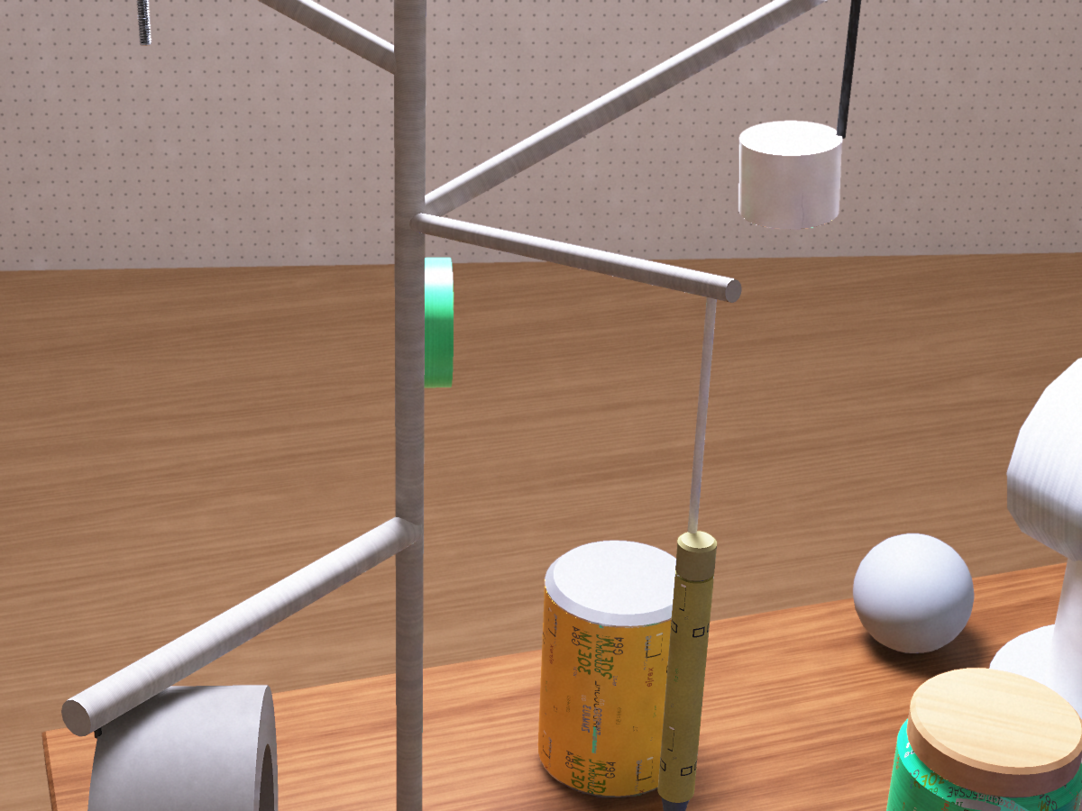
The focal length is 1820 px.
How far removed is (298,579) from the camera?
0.619 meters

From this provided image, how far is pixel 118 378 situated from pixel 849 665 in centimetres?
208.1

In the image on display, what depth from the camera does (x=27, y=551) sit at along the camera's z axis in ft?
8.016

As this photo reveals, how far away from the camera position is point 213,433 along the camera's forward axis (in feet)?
9.033

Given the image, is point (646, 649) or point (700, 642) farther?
point (646, 649)

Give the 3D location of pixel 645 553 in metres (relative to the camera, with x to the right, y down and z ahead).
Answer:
(0.052, 0.074, 0.906)

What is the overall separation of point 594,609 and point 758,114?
8.394ft

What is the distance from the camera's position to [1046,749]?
2.347 ft

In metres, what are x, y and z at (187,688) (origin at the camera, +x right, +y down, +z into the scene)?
(-0.113, 0.090, 0.580)

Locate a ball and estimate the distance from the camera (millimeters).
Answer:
[913, 593], 990 millimeters

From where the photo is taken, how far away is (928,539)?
101.3cm

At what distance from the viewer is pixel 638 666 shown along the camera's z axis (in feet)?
2.845

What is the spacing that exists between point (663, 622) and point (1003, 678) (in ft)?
0.559

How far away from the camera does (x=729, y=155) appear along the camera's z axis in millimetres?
3342

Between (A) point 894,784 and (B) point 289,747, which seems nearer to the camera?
(A) point 894,784

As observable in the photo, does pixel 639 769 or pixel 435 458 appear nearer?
pixel 639 769

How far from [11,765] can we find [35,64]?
4.840ft

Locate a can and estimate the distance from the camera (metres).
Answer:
(605,667), 0.867 metres

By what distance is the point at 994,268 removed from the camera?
3.440 m
